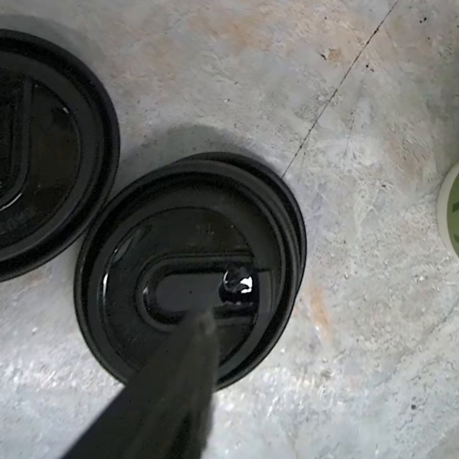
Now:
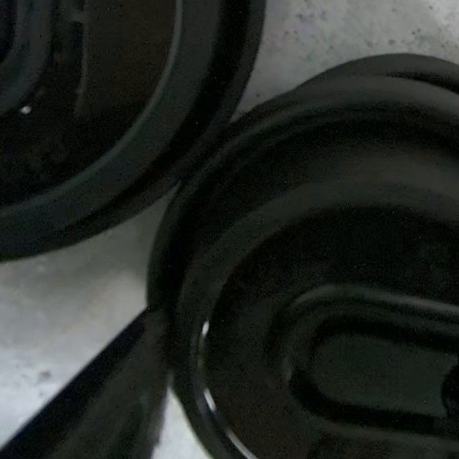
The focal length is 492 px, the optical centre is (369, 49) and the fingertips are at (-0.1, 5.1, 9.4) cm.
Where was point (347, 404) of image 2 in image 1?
[175, 312]
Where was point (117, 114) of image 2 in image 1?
[56, 194]
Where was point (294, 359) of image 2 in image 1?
[145, 295]
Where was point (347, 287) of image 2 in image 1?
[165, 248]
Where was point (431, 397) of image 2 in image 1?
[214, 297]
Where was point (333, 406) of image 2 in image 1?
[168, 314]
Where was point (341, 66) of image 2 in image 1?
[166, 164]
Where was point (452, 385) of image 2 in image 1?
[223, 288]
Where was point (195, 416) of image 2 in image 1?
[101, 338]
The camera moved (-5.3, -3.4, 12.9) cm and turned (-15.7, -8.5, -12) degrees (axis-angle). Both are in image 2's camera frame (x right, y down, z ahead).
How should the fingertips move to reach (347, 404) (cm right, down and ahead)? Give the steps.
In image 1: (175, 312)
Lens distortion: small
Without the rotation = (175, 312) rotated by (15.7, 8.5, 12) degrees = (238, 118)
Parallax in y = 118 - 404 = -286 px
Pixels from centre = 118 - 49 = 69 px
Depth = (focal length × move down - pixels from centre × move ahead) / parallax = (492 × (-3.4) - 69 × 12.9) / (-286) = (-1672.8 - 890.1) / (-286) = -2562.9 / (-286) = 9.0 cm
Right of the camera ≈ -0.4 cm
Down from the camera ≈ 6.0 cm
From the fingertips = (right, down, depth) - fingertips = (-0.4, 6.0, 9.0) - (-0.1, 5.1, 9.4) = (-0.3, 0.9, -0.4) cm
Between the fingers? yes
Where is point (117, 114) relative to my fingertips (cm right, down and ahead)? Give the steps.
In image 1: (56, 194)
Lens distortion: small, but non-square pixels can throw off triangulation
Estimated depth ≈ 7.5 cm
Right of the camera = (x - centre x) × depth / focal length = (117 - 369) × 7.5 / 492 = -3.8 cm
Down from the camera = (y - centre y) × depth / focal length = (114 - 49) × 7.5 / 492 = 1.0 cm
From the fingertips = (right, down, depth) - fingertips = (-3.8, 1.0, 7.5) - (-0.1, 5.1, 9.4) = (-3.7, -4.1, -1.9) cm
Between the fingers? no
